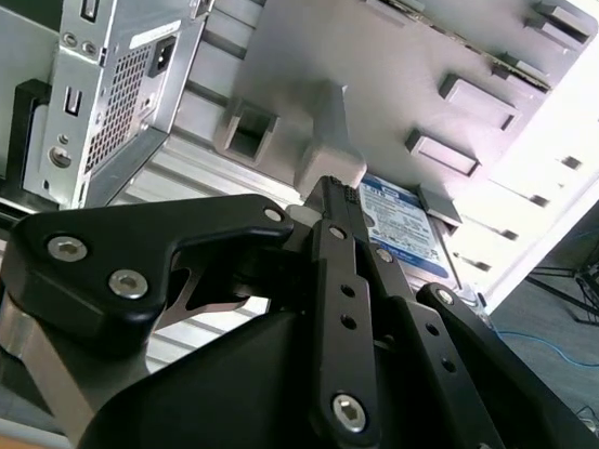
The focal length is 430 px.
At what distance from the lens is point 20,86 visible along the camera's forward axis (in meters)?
0.168

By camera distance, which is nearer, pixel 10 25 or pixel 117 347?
pixel 117 347

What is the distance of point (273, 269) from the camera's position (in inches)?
4.45

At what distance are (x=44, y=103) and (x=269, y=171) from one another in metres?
0.207

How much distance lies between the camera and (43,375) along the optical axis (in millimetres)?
73

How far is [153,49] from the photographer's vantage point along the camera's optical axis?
0.862 ft

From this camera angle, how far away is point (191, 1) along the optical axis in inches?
9.54

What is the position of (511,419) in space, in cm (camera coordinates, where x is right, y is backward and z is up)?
(4.5, -9.0, -4.2)

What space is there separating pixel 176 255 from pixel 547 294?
1626mm

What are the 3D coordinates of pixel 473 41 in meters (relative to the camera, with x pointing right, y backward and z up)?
(0.123, -0.301, 0.129)

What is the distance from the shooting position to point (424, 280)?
0.247 meters

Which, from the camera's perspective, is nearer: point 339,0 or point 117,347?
point 117,347

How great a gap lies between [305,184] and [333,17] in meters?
0.153

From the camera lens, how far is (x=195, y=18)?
0.266m

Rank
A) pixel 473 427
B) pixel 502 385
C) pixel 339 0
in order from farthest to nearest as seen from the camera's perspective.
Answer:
pixel 339 0, pixel 502 385, pixel 473 427

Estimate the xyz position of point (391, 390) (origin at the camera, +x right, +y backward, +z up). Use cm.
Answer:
(1.8, -8.1, -3.2)

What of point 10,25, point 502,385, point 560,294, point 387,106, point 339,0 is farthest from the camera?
point 560,294

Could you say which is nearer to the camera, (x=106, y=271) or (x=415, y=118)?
(x=106, y=271)

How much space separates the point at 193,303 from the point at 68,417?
4.1cm

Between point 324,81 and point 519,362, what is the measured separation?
0.862 ft

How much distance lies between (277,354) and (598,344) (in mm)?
1886

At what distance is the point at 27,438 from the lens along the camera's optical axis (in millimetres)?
836

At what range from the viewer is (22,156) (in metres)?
0.182
